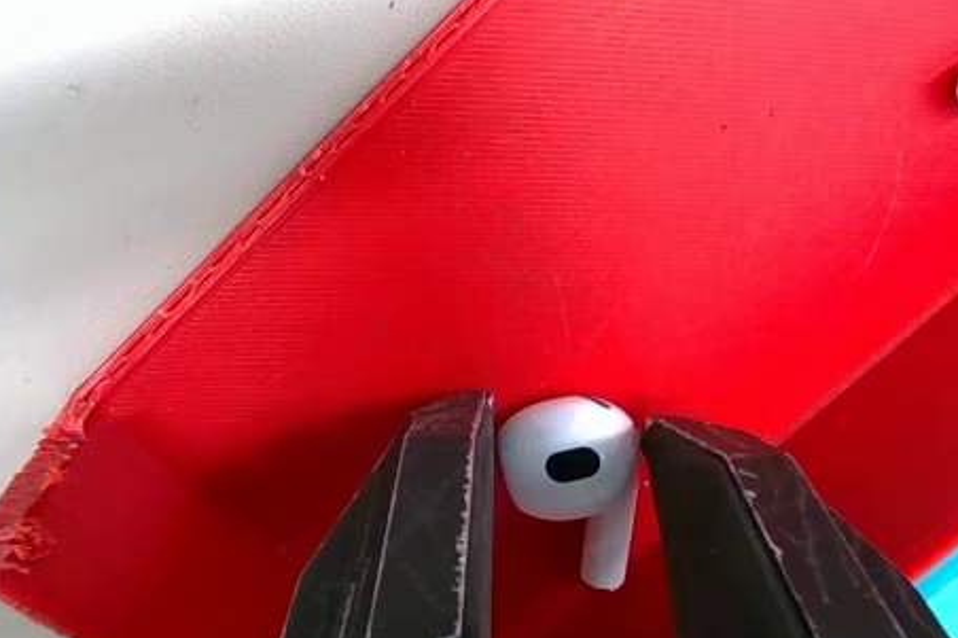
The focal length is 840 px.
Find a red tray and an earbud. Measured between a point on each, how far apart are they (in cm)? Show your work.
Red tray: pixel (677, 176), depth: about 9.8 cm
Earbud: pixel (569, 450), depth: about 9.7 cm
Difference across the image: about 3.4 cm
Depth difference = 9.8 - 9.7 = 0.1 cm
Total distance = sqrt(difference across the image^2 + depth difference^2) = sqrt(3.4^2 + 0.1^2) = 3.4 cm
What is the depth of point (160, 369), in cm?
9.5
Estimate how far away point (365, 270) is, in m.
0.09
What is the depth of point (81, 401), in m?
0.09
